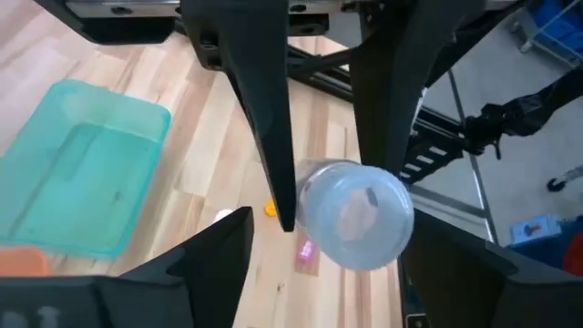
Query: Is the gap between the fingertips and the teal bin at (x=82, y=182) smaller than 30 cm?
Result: no
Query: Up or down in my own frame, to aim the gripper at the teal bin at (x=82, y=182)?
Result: down
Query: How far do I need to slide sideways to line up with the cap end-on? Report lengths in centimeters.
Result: right: 0.8 cm
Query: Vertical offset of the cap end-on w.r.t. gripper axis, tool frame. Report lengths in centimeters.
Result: up: 1.2 cm
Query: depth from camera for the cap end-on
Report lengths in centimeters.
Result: 8.8 cm
